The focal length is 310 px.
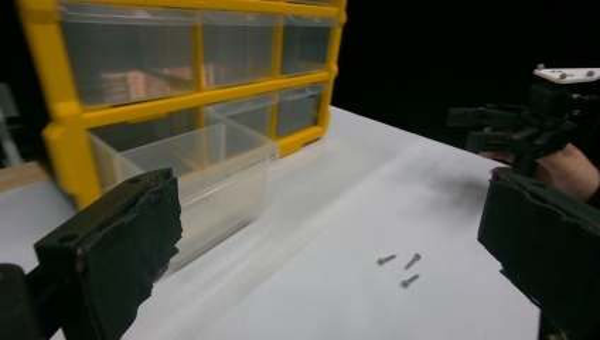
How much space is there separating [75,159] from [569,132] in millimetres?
507

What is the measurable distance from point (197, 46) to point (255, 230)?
7.93 inches

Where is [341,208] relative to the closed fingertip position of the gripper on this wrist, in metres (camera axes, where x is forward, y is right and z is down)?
(0.274, 0.043, 0.041)

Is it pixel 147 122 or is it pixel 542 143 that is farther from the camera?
pixel 542 143

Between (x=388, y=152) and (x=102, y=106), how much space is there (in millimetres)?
434

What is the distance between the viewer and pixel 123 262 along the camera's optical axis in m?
0.066

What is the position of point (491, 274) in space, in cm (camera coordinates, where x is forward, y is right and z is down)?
(32.0, 20.1, 10.9)

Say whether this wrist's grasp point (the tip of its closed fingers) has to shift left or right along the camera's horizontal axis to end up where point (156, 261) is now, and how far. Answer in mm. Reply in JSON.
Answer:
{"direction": "left", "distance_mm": 47}

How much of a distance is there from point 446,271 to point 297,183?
0.679 ft

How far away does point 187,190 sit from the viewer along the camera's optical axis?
0.221 metres

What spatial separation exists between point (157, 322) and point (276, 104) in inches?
12.05

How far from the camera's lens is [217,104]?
0.354m

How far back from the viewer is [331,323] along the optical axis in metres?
0.251

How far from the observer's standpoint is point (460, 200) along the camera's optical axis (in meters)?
0.438

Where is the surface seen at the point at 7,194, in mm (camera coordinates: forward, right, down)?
(335, -321, 27)

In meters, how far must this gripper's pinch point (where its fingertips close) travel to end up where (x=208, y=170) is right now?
0.147

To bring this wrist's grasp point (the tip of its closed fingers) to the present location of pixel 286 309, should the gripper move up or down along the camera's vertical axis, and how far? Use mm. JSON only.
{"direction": "down", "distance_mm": 109}

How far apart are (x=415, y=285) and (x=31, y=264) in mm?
346

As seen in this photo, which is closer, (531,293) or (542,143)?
(531,293)

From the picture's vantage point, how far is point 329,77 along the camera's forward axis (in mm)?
504

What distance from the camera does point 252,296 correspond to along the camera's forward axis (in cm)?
26.2

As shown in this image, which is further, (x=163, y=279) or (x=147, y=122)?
(x=147, y=122)

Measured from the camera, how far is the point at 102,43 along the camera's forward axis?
25.0 cm

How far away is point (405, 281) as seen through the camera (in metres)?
0.295

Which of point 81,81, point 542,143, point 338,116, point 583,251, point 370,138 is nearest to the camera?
point 583,251

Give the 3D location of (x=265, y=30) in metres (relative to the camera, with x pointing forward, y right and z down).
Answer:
(0.378, -0.043, -0.172)

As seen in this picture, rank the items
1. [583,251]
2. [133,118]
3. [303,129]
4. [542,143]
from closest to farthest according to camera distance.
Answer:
[583,251], [133,118], [542,143], [303,129]
